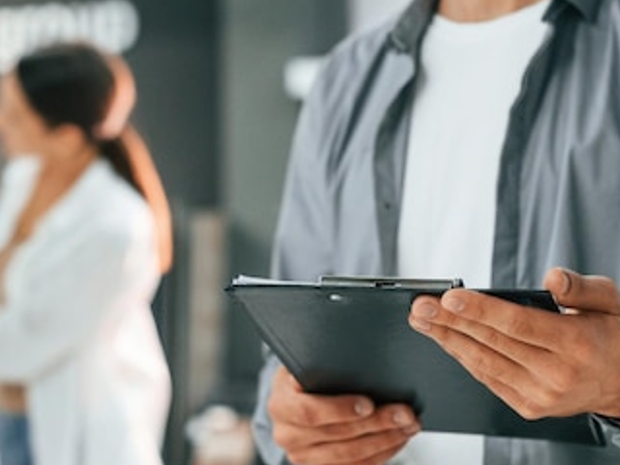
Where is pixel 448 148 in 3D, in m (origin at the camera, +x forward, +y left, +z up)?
(1.57, -0.14, 0.09)

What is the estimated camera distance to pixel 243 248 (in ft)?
25.9

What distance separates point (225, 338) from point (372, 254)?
20.8ft

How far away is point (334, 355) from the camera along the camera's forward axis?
51.9 inches

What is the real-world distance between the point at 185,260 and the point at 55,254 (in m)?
4.07

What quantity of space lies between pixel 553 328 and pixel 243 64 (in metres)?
6.80

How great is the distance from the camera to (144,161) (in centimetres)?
394

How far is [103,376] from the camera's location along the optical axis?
12.3 ft

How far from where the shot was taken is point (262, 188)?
7857 millimetres

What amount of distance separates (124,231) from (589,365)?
8.85 ft

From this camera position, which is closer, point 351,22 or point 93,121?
point 93,121

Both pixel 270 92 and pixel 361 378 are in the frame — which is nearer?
pixel 361 378

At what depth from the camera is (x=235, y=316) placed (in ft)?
25.9

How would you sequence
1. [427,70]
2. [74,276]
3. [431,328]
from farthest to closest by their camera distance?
[74,276], [427,70], [431,328]

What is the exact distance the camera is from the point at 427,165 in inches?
61.7

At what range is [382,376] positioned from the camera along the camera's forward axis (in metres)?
1.35

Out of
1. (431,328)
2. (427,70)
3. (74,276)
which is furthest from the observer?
(74,276)

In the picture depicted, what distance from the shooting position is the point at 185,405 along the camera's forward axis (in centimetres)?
765

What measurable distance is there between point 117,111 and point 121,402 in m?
0.78

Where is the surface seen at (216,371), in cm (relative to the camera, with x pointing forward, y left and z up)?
(776, 49, -72)

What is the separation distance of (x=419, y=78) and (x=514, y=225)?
23cm

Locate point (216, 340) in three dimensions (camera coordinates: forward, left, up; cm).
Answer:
(778, 49, -56)
